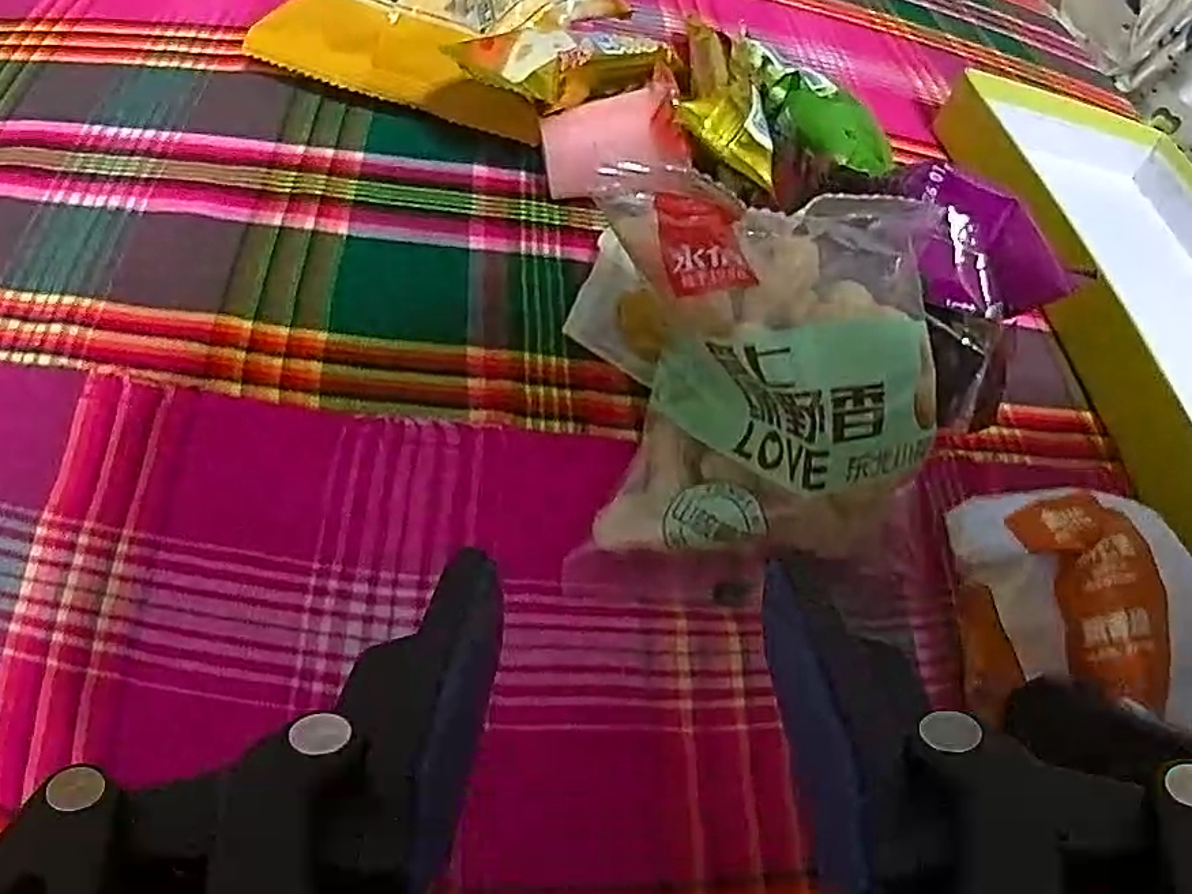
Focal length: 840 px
Is the breadth of the green label at (816, 408) smaller than 0.02 meters?
Answer:
No
Looking at this picture, how long is the green label at (816, 408) in m? Leave out the unit.
Answer:
0.050
